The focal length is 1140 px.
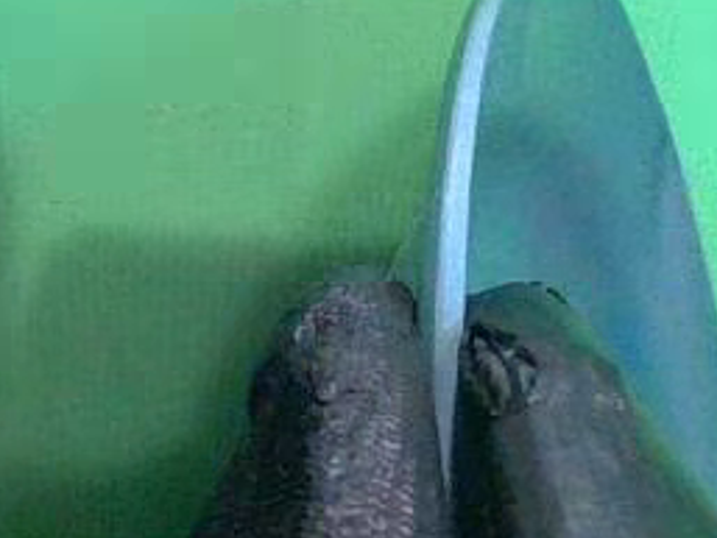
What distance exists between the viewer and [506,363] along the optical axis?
0.251ft

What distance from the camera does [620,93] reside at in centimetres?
21.8

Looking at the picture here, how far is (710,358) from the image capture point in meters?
0.253

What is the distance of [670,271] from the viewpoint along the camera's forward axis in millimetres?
237

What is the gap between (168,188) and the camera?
0.253m

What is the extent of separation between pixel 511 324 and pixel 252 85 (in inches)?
6.70

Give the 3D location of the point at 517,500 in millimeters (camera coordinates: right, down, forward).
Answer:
(9, 14, 67)

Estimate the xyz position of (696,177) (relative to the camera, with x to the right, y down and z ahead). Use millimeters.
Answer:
(82, -22, 277)

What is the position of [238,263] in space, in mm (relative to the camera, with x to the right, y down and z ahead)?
(-28, -1, 268)

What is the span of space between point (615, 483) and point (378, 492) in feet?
0.045

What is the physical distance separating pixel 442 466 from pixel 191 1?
174 mm

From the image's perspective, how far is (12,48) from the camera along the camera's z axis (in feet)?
0.745

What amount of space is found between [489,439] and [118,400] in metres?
0.225

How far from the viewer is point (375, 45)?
24.1 cm

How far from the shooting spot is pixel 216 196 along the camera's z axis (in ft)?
0.840

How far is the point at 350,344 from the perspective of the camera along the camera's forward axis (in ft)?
0.248
